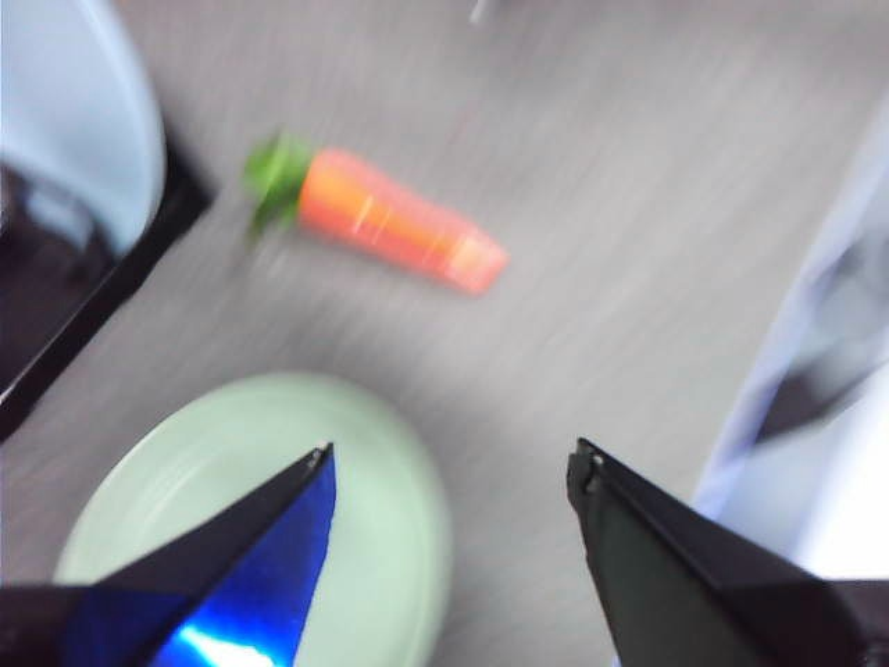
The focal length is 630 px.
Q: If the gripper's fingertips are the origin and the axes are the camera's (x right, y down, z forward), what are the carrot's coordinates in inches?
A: (-3.0, -4.7, 11.4)
